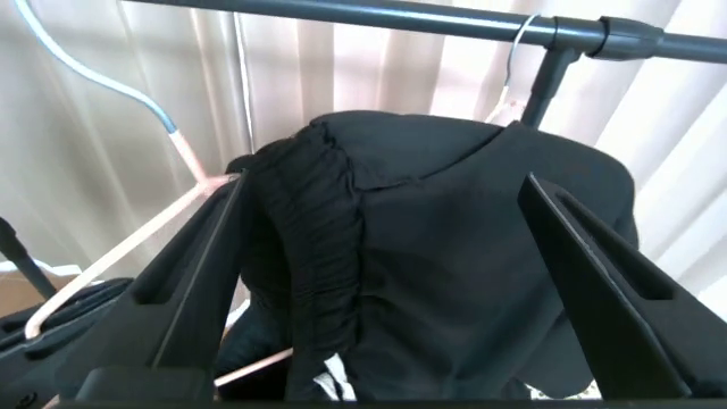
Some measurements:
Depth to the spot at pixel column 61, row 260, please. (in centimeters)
The spot at pixel column 61, row 260 sits 111.3 cm from the camera.

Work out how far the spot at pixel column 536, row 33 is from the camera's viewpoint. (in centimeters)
The spot at pixel column 536, row 33 has a depth from the camera of 30.5 cm.

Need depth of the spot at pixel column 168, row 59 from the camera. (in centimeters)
The camera's distance to the spot at pixel column 168, row 59 comes out to 66.7 cm.

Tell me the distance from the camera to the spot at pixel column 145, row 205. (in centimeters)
Along the camera's viewing axis, the spot at pixel column 145, row 205 is 95.7 cm out.

